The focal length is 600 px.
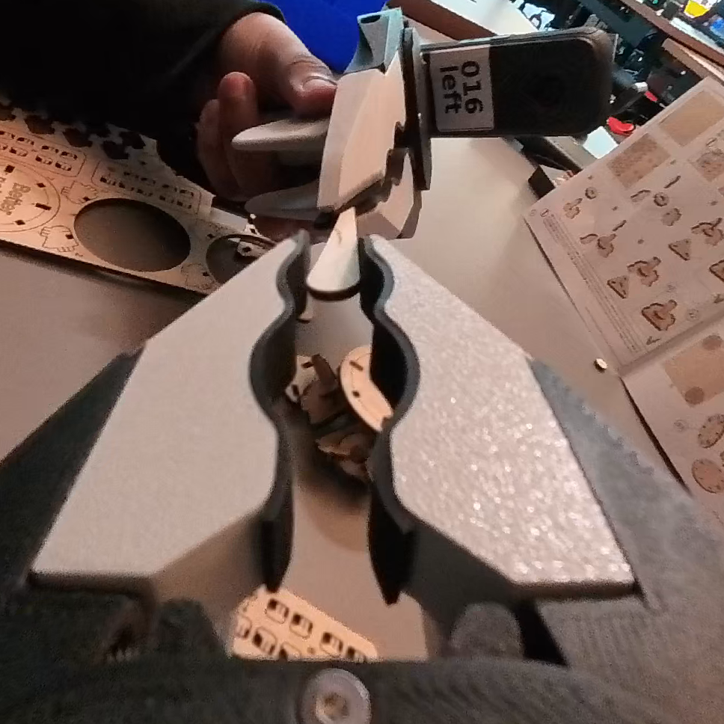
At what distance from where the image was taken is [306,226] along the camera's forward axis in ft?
0.823

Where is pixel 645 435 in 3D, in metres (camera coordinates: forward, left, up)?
(0.387, -0.173, -0.040)

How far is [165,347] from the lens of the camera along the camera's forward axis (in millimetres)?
95

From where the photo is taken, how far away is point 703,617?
0.066 m

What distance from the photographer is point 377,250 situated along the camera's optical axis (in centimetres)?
12.2

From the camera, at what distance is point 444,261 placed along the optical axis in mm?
409

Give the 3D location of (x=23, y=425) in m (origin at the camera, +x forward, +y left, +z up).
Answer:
(0.203, 0.115, -0.019)

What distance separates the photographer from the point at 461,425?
0.084 metres

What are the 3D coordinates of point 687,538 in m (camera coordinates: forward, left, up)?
(0.073, -0.037, -0.019)

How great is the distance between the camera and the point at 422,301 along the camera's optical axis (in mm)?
108

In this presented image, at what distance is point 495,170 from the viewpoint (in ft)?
1.848

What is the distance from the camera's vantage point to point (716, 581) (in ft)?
0.224

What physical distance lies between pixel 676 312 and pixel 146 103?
1.146ft
